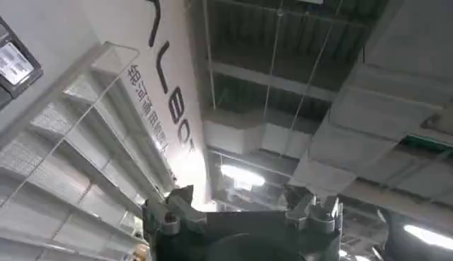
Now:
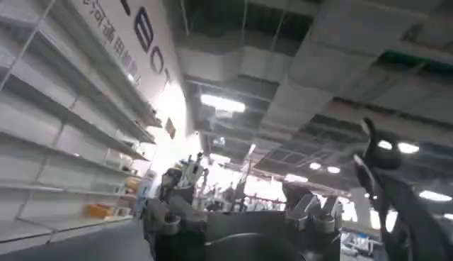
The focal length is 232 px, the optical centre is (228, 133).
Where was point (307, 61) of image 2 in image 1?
[326, 141]
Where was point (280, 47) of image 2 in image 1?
[300, 127]
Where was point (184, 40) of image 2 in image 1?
[210, 114]
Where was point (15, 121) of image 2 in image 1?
[52, 179]
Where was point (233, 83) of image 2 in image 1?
[254, 156]
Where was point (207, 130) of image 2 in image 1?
[224, 201]
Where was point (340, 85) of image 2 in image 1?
[361, 166]
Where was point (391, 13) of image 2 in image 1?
[405, 103]
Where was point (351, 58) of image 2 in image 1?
[370, 141]
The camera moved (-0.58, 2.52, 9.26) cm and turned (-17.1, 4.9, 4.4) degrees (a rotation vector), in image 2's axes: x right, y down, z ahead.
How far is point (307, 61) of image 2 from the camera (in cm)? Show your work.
In image 1: (326, 141)
Lens distortion: small
With the camera's turn undone = (326, 141) rotated by (17.1, -4.9, -4.4) degrees = (304, 64)
Parallax in x = 304 - 307 = -3 px, too small to triangulate
Estimated depth ≈ 352.2 cm
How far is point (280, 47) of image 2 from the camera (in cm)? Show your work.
In image 1: (300, 127)
Lens distortion: small
With the camera's turn undone = (300, 127) rotated by (17.1, -4.9, -4.4) degrees = (279, 51)
Parallax in y = 51 - 47 = 4 px, too small to triangulate
Estimated depth ≈ 408.6 cm
